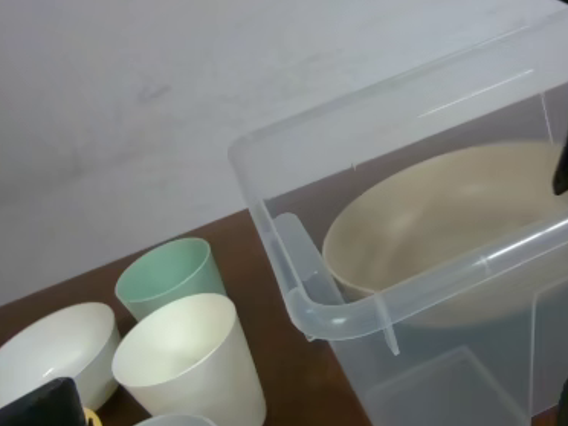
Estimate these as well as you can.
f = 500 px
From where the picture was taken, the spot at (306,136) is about 0.402 m away.
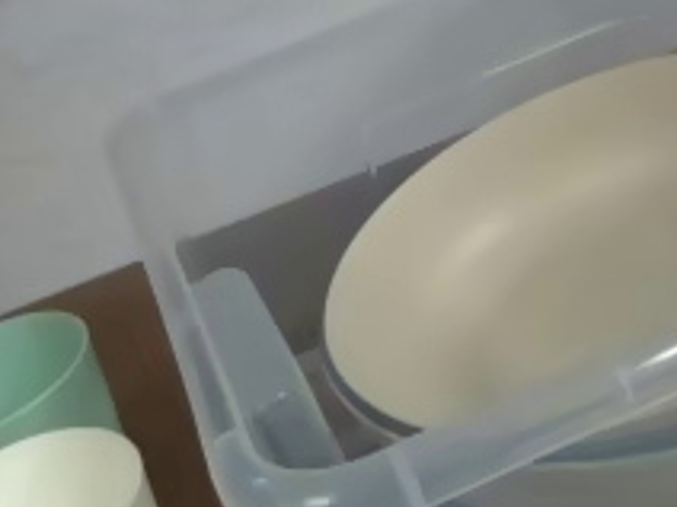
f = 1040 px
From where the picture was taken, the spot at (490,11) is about 0.422 m away.
